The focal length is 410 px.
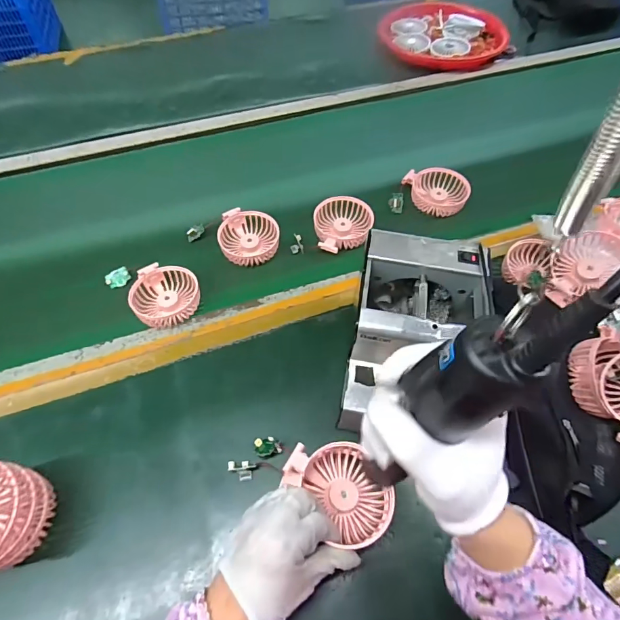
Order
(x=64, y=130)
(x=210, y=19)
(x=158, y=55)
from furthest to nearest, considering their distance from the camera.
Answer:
(x=210, y=19) → (x=158, y=55) → (x=64, y=130)

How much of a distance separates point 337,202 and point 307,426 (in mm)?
343

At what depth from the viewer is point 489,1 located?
3.357ft

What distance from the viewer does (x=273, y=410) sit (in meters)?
0.475

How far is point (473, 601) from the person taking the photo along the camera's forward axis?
286 mm

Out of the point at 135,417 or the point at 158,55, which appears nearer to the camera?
the point at 135,417

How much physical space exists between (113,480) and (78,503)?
0.039m

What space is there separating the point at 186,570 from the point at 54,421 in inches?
8.89

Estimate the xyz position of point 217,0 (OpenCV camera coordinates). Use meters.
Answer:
(-0.481, -1.612, 2.051)

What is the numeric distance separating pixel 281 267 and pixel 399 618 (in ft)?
1.423

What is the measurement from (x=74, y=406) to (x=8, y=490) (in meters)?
0.128

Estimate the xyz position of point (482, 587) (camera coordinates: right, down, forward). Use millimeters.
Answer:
(115, 185, 281)

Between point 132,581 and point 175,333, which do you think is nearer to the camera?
point 132,581

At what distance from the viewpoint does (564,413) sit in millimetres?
413

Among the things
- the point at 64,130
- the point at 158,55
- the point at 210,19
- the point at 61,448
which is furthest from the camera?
the point at 210,19

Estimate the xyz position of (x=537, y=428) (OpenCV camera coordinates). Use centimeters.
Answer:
(22.5, 11.7, 41.2)

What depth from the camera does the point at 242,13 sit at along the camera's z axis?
2107 millimetres

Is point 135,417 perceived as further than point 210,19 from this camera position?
No

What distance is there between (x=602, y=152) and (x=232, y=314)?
0.475m

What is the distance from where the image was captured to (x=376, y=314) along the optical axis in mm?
378

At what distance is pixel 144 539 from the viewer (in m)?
0.413

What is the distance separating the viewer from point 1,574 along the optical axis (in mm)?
395

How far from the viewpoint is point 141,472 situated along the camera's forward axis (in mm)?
448
